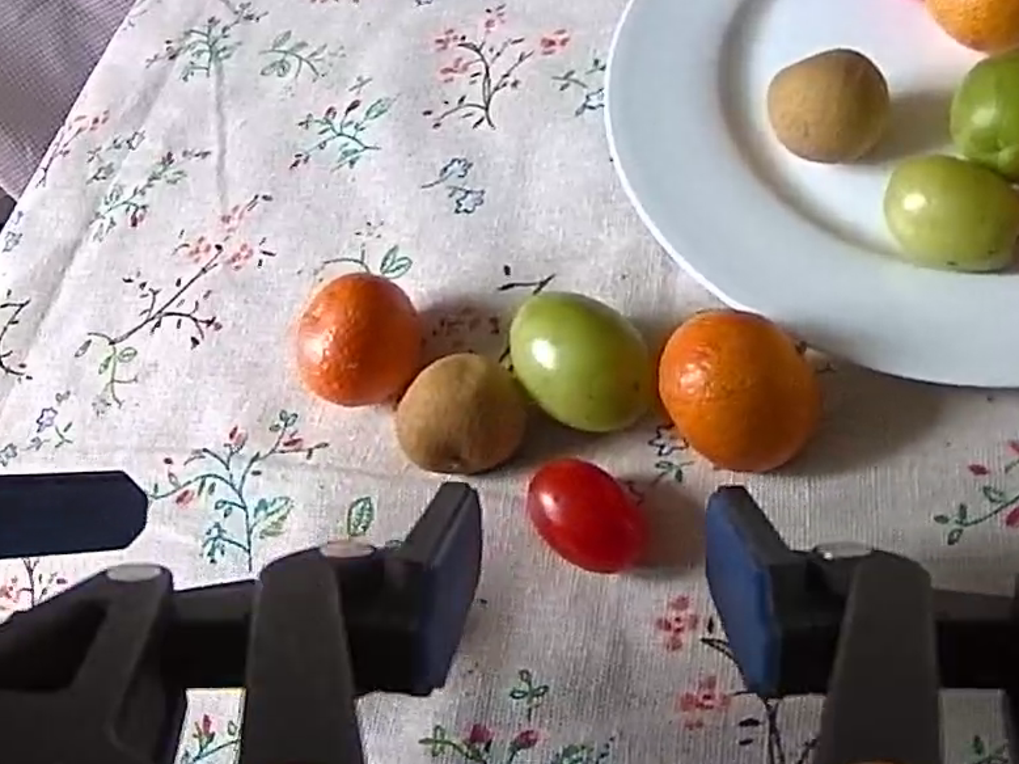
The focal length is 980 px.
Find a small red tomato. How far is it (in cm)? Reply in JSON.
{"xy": [586, 515], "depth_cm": 18.3}
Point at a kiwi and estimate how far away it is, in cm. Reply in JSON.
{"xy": [463, 413], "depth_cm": 20.7}
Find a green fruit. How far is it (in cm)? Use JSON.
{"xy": [580, 359], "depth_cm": 20.3}
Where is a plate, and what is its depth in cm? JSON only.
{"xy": [680, 130], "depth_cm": 24.5}
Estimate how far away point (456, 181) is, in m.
0.278
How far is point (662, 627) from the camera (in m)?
0.184
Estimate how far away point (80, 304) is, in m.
0.302
